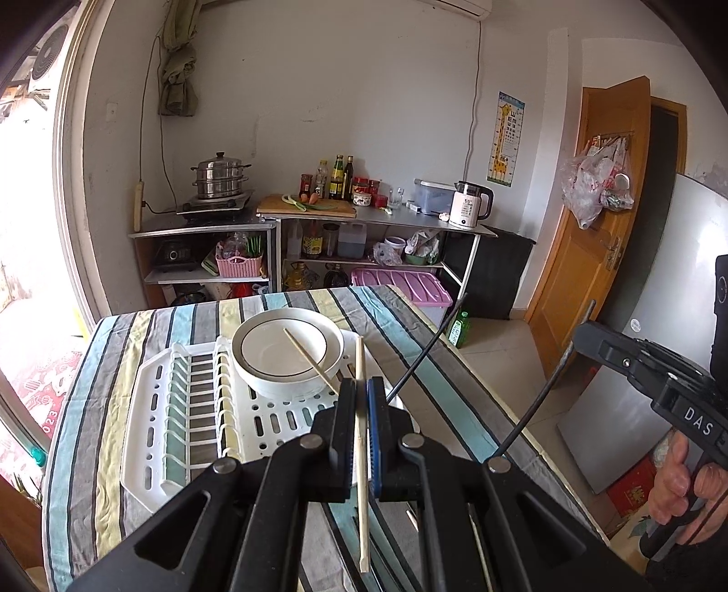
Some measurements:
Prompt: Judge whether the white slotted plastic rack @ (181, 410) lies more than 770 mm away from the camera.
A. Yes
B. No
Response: B

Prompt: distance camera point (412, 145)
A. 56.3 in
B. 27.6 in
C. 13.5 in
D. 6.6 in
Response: A

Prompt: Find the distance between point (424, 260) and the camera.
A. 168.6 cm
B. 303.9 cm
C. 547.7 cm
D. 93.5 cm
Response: A

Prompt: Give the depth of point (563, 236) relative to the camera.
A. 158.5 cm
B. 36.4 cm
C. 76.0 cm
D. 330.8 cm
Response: A

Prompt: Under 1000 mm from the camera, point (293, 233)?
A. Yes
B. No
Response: B

